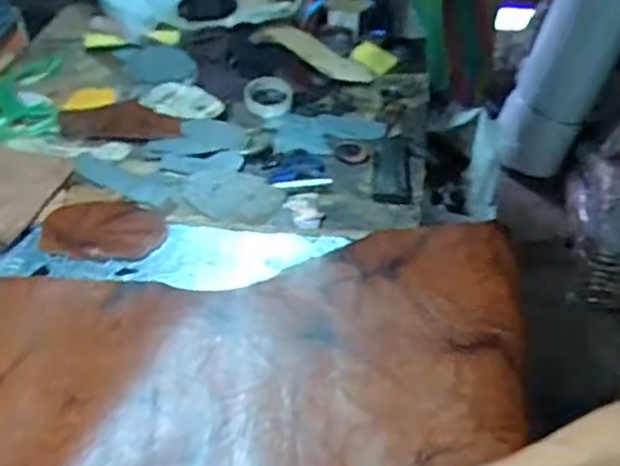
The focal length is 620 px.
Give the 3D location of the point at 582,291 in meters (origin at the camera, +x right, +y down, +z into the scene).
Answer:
(0.811, 0.175, 1.850)

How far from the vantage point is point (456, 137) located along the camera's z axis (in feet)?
4.624

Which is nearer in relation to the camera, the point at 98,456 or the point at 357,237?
the point at 98,456

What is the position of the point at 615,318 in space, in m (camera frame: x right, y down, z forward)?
(0.857, 0.240, 1.740)

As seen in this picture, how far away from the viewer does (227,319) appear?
69.2 cm

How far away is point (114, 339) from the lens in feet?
2.206

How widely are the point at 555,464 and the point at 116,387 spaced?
0.424m

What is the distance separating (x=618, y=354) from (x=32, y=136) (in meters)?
1.560

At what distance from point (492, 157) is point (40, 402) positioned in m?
0.908

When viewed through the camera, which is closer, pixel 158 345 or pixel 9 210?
pixel 158 345

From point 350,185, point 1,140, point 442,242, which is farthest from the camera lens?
point 1,140

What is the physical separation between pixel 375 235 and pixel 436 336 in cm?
16.0

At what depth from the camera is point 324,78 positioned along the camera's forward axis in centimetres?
121.0

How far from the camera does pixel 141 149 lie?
39.42 inches

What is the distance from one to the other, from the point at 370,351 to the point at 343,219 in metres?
0.265

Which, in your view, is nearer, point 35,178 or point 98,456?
point 98,456

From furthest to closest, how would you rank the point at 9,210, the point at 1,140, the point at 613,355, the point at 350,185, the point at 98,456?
1. the point at 613,355
2. the point at 1,140
3. the point at 350,185
4. the point at 9,210
5. the point at 98,456

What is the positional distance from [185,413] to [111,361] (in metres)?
0.107

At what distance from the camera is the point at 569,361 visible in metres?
1.689

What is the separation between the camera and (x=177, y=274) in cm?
76.0

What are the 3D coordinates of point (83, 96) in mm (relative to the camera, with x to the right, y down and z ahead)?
(-429, -259, 1174)

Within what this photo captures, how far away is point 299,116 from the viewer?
111.4 centimetres

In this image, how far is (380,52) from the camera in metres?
1.256
